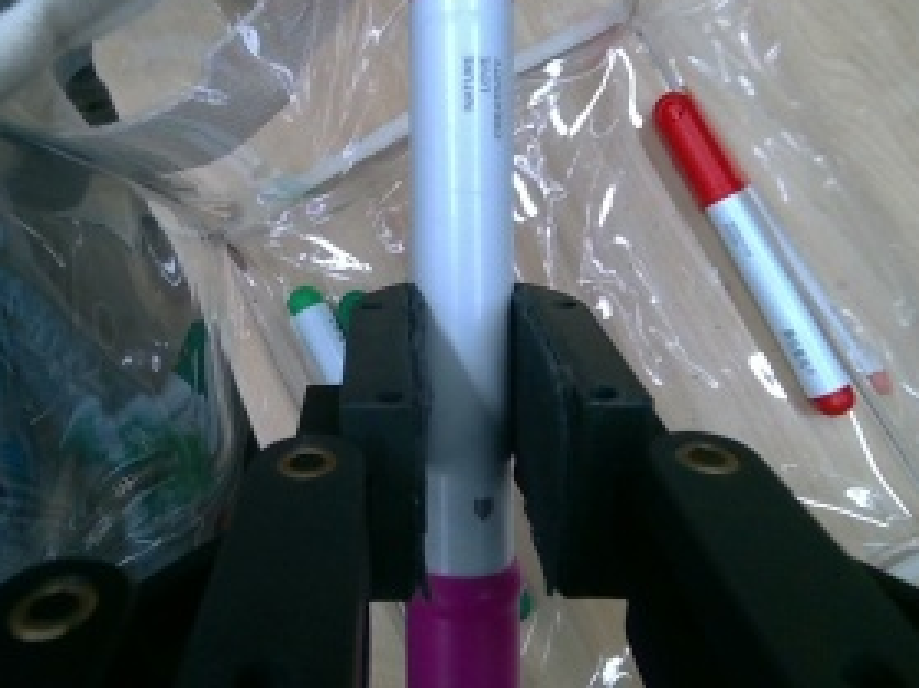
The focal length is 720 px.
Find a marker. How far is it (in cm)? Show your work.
Location: (723, 195)
Edges: (666, 93), (846, 412)
Apparent span = sqrt((846 - 666)^2 + (412 - 93)^2) = 366 px
Physical span: about 13.6 cm
Depth = focal length * physical span / apparent span = 720 * 13.6 / 366 = 26.8 cm
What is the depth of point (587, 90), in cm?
29.4
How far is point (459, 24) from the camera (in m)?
0.12
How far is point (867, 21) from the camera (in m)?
0.29
